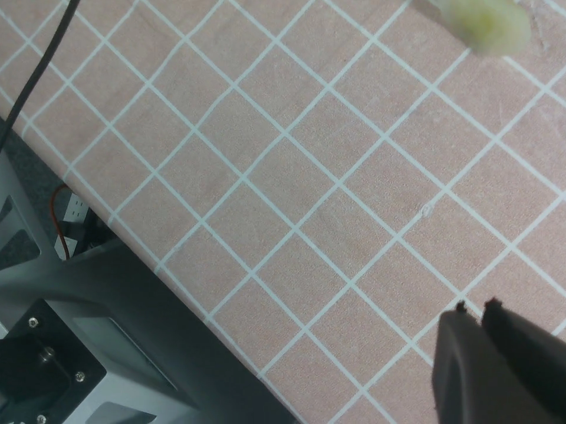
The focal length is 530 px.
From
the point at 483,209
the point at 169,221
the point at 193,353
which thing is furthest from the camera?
the point at 193,353

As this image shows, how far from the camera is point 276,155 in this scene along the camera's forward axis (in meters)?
0.34

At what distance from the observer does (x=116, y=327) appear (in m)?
0.57

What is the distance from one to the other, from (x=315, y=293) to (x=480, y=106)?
14.9 cm

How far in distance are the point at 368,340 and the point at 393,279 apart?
3.9cm

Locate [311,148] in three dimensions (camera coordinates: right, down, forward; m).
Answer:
(0.018, -0.041, 0.341)

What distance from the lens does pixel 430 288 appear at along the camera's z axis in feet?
1.04

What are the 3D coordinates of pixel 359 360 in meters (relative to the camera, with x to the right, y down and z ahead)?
(0.046, 0.089, 0.320)

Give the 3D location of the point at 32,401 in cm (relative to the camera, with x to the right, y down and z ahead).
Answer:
(-15.1, 11.5, 31.7)

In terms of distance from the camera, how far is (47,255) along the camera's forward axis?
1.909 ft

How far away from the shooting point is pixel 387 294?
12.66 inches

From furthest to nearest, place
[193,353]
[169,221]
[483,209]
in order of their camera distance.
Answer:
[193,353] > [169,221] > [483,209]

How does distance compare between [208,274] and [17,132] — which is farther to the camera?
[17,132]

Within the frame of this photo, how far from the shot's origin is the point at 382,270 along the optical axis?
1.062ft

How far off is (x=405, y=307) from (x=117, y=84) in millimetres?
245

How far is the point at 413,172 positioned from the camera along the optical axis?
1.071 ft

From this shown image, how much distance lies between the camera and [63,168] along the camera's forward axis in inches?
14.77

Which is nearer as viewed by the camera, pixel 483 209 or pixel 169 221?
pixel 483 209

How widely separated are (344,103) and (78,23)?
0.669 ft

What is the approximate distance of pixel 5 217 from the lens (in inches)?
20.34

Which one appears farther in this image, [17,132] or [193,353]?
[193,353]

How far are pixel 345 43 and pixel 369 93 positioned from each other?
0.04m
